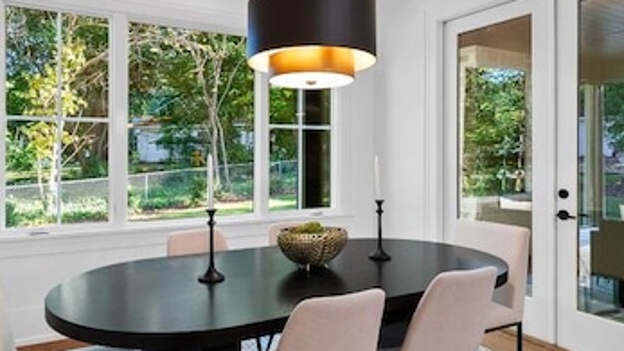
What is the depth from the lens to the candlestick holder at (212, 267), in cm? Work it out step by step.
Edges: (211, 207), (211, 285)
Physical size parallel to the image plane ≈ 29.9 cm
Apparent size = 285 - 207 = 78 px
Focal length ≈ 530 px
Distance = focal length × physical size / apparent size = 530 × 29.9 / 78 = 203.2 cm
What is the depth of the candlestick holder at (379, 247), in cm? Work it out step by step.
Edges: (375, 199), (382, 262)
Physical size parallel to the image plane ≈ 29.8 cm
Apparent size = √((382 - 375)² + (262 - 199)²) = 63 px
Distance = focal length × physical size / apparent size = 530 × 29.8 / 63 = 250.7 cm
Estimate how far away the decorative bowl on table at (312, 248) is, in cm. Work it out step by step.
Edges: (277, 246), (347, 234)
Physical size parallel to the image plane ≈ 29.3 cm
Apparent size = √((347 - 277)² + (246 - 234)²) = 71 px
Distance = focal length × physical size / apparent size = 530 × 29.3 / 71 = 218.7 cm
